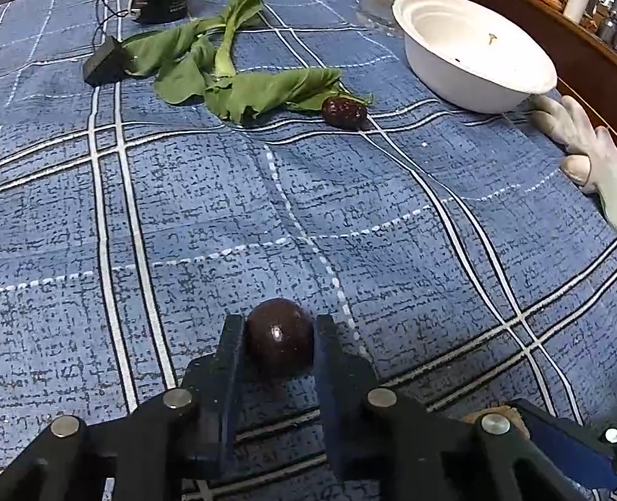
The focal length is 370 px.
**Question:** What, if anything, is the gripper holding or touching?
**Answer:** A dark brown, round object

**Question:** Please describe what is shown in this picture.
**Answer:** A black gripper is positioned over a blue patterned cloth with a dark round object between its fingers, while leafy greens, a wrinkled dark red item and a white bowl lie farther back.

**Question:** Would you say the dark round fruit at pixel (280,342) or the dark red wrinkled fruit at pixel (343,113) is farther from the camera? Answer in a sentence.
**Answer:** Looking at the dark round fruit at pixel (280,342) and the dark red wrinkled fruit at pixel (343,113), the one further back is the dark red wrinkled fruit.

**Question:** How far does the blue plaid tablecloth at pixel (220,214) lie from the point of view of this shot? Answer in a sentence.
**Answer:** The range from the camera to the blue plaid tablecloth at pixel (220,214) is 15.5 cm.

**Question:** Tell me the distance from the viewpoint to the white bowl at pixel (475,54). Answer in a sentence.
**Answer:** The scene depth at the white bowl at pixel (475,54) is 29.5 cm.

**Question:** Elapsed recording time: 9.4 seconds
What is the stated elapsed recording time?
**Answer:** 9.4 seconds

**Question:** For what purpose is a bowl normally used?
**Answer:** Holding or serving food

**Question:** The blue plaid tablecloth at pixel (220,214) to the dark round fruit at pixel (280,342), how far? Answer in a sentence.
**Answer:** The real-world distance between the blue plaid tablecloth at pixel (220,214) and the dark round fruit at pixel (280,342) is approximately 6.7 cm.

